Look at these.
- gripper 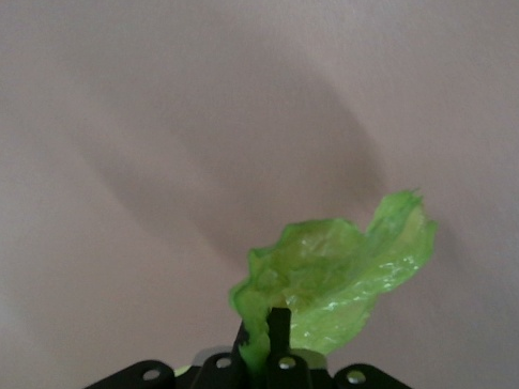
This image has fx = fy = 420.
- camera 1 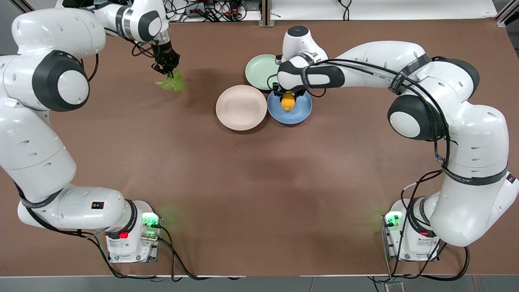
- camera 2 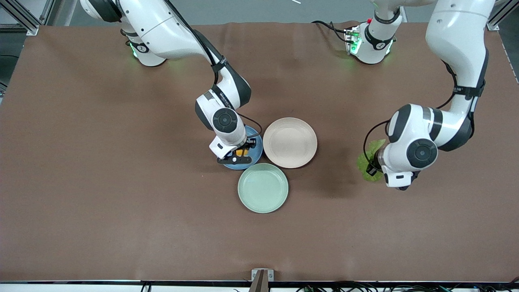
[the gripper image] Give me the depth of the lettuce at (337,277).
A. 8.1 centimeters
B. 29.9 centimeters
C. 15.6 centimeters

C

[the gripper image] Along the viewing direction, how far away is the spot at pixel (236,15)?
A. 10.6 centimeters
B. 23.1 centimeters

B

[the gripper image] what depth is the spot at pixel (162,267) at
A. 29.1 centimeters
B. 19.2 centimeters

A

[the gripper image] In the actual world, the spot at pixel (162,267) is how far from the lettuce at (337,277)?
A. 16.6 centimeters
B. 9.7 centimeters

A

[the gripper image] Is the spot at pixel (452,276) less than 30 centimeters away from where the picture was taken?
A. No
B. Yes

B

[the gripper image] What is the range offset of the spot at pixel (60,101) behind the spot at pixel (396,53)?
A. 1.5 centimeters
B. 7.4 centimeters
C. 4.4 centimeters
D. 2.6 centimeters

B

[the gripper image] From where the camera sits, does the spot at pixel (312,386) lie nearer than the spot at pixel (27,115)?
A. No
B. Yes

B

